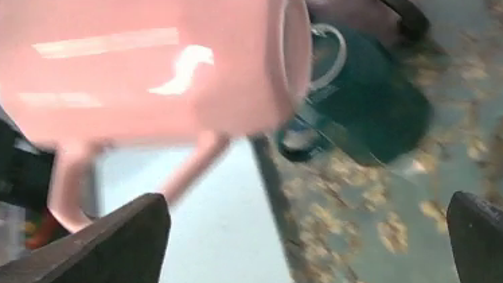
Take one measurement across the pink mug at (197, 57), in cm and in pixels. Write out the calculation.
Physical size ≈ 12.4 cm
Endpoints: (7, 113), (308, 25)
Size in pixels = √((308 - 7)² + (113 - 25)²) = 314 px
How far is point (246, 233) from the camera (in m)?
0.475
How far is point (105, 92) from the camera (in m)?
0.196
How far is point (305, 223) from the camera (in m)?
0.443
